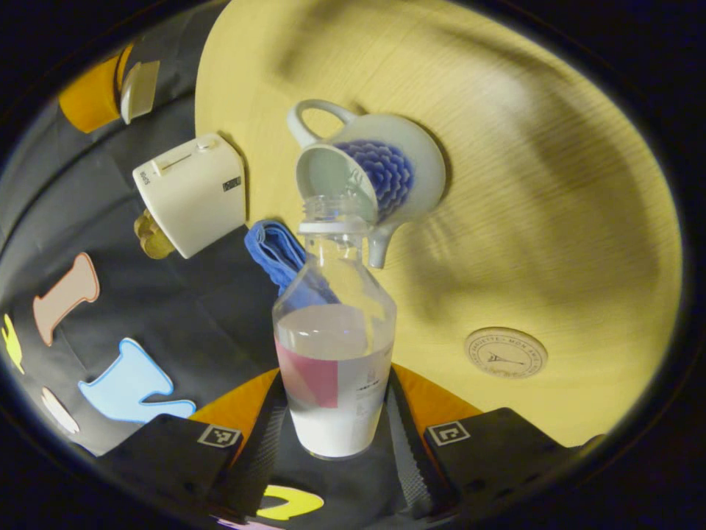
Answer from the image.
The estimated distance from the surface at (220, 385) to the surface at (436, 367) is 41.1 centimetres.
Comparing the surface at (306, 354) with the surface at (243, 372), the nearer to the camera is the surface at (306, 354).
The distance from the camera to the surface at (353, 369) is 9.0 centimetres.
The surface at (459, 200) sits 15.5 centimetres from the camera.
